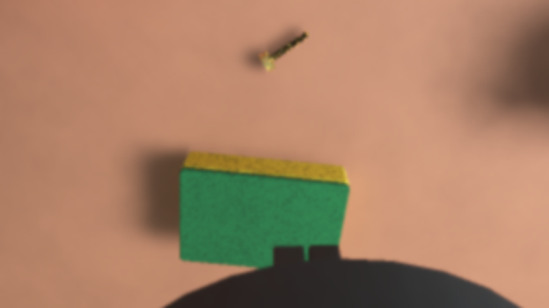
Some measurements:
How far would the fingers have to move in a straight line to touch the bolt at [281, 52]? around 191 mm
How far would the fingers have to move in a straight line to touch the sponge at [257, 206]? around 179 mm
